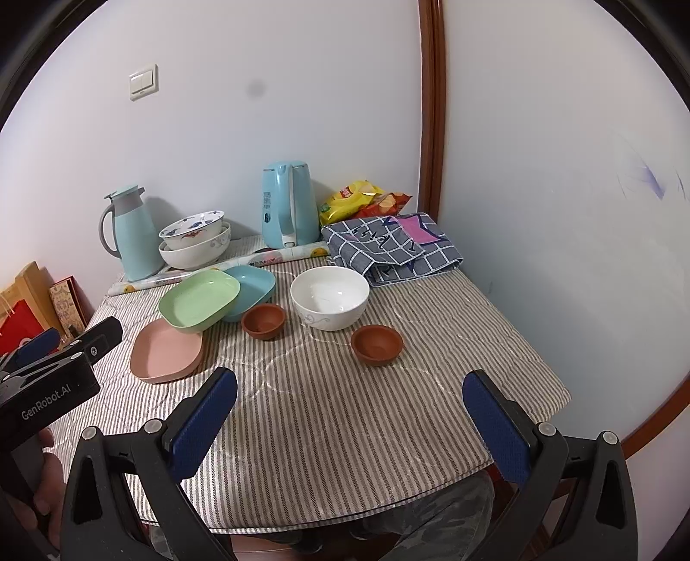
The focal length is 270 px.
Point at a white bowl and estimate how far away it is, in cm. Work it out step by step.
Location: (329, 297)
Edges: (291, 298), (367, 298)
Span in the image = 367 − 291 = 76 px
Physical span ≈ 11.7 cm
Depth = focal length × physical span / span in the image = 270 × 11.7 / 76 = 41.6 cm
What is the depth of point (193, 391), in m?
0.312
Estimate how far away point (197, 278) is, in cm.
44.3
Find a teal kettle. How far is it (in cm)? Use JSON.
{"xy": [288, 213], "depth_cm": 51.5}
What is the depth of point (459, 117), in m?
0.554
